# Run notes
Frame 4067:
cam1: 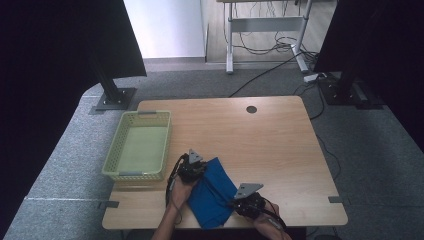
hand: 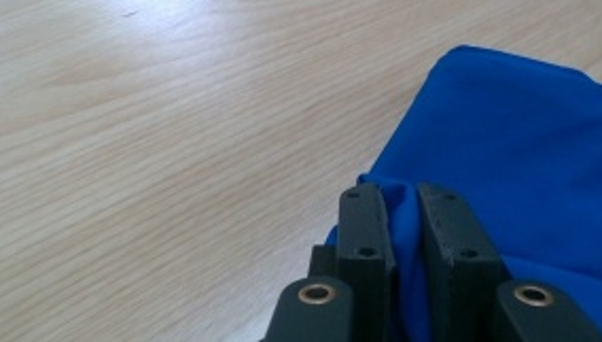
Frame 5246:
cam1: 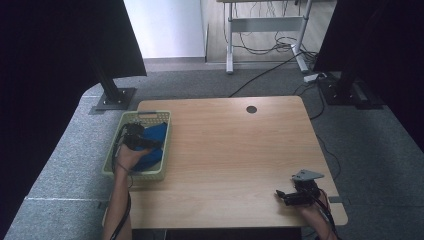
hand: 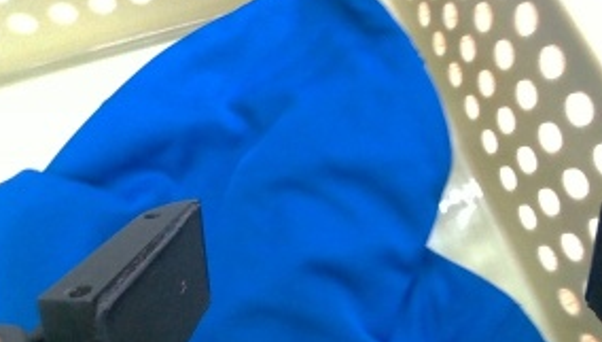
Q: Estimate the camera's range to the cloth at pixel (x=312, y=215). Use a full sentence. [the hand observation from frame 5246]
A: From the lens, the cloth at pixel (x=312, y=215) is about 15.0 centimetres away.
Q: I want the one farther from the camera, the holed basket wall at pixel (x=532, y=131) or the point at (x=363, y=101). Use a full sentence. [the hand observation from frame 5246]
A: Of the holed basket wall at pixel (x=532, y=131) and the point at (x=363, y=101), the more remote from the camera is the point at (x=363, y=101).
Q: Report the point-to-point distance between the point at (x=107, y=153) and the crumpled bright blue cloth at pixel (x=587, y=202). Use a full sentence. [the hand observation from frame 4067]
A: The distance from the point at (x=107, y=153) to the crumpled bright blue cloth at pixel (x=587, y=202) is 13.1 centimetres.
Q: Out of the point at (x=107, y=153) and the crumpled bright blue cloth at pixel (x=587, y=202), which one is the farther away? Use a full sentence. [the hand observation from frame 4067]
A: Between the point at (x=107, y=153) and the crumpled bright blue cloth at pixel (x=587, y=202), the more distant from the lens is the point at (x=107, y=153).
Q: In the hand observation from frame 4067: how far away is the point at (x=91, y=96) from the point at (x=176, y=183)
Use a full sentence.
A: In the real scene, the point at (x=176, y=183) and the point at (x=91, y=96) are separated by 4.7 centimetres, point to point.
